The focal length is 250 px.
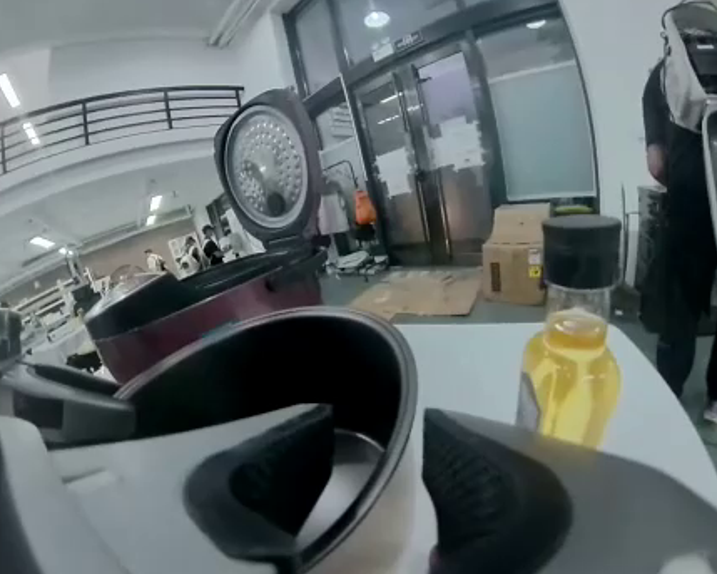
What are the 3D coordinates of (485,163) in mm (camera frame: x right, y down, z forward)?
(1266, -1258, 2209)

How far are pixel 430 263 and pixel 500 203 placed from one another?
1.150m

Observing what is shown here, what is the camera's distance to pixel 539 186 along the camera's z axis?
1.980 meters

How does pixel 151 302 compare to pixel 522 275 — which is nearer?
pixel 151 302

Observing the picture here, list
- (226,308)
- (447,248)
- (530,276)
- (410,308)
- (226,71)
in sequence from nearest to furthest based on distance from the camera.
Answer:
1. (226,308)
2. (530,276)
3. (410,308)
4. (447,248)
5. (226,71)

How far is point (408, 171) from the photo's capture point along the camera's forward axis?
2.818m

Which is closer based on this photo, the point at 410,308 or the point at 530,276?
the point at 530,276

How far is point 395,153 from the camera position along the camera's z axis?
9.270 ft

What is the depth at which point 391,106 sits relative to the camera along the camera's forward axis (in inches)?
101.56

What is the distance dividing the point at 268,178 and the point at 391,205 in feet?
9.558

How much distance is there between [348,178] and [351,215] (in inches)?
20.54

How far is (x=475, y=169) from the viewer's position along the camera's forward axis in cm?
231.0

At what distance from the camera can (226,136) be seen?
1.447 ft

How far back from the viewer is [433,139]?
2458mm

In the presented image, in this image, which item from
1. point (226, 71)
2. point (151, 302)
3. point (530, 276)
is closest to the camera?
point (151, 302)

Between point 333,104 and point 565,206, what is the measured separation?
3177 mm

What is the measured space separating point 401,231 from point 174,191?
485.3 cm

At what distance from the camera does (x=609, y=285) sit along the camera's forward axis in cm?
7.7

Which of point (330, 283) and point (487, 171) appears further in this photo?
point (330, 283)

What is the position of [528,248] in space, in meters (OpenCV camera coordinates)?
(1.197, -0.273, 1.542)

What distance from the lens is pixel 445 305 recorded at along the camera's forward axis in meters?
2.025

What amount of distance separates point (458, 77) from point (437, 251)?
196.9 cm

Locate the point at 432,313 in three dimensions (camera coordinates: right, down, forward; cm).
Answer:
(59.1, 21.8, 197.0)
